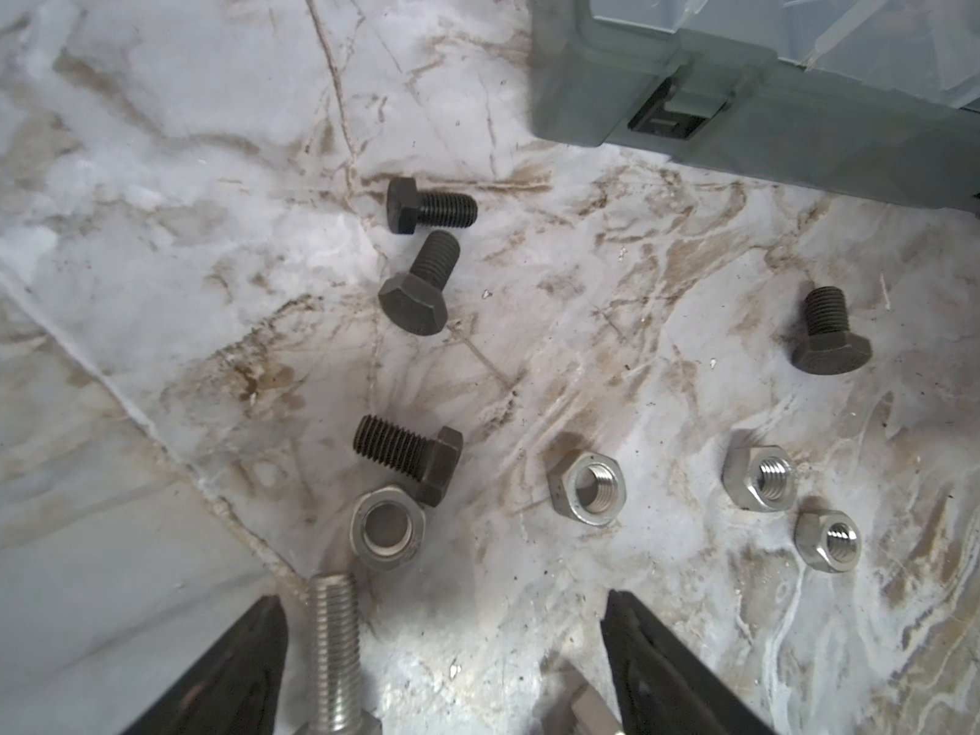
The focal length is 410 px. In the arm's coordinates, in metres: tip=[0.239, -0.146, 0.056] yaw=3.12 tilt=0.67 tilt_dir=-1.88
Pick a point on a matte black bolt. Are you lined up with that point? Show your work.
Matte black bolt: at (420, 457)
Going straight down, the gripper lands at: (417, 563)
Offset right in the picture: about -0.002 m
Offset up in the picture: about 0.034 m
Picture right, in the arm's axes = (cos(yaw), sin(yaw)) = (cos(3.12), sin(3.12)) = (-1.000, 0.022)
Picture up, in the arm's axes = (-sin(yaw), cos(yaw)) = (-0.022, -1.000)
Move = offset right * picture right + offset up * picture up = -0.002 * (-1.000, 0.022) + 0.034 * (-0.022, -1.000) = (0.001, -0.034) m
Goal = tip + move = (0.239, -0.146) + (0.001, -0.034) = (0.240, -0.180) m
Length of the move = sqrt(0.001^2 + (-0.034)^2) = 0.034 m
Lined up (within 0.02 m)? 0.034 >= 0.02, so no
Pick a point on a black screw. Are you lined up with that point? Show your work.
Black screw: at (428, 207)
Going straight down, the gripper lands at: (417, 563)
Offset right in the picture: about 0.000 m
Offset up in the picture: about 0.116 m
Picture right, in the arm's axes = (cos(yaw), sin(yaw)) = (cos(3.12), sin(3.12)) = (-1.000, 0.022)
Picture up, in the arm's axes = (-sin(yaw), cos(yaw)) = (-0.022, -1.000)
Move = offset right * picture right + offset up * picture up = 0.000 * (-1.000, 0.022) + 0.116 * (-0.022, -1.000) = (-0.003, -0.116) m
Goal = tip + move = (0.239, -0.146) + (-0.003, -0.116) = (0.236, -0.262) m
Length of the move = sqrt((-0.003)^2 + (-0.116)^2) = 0.116 m
Lined up (within 0.02 m)? 0.116 >= 0.02, so no
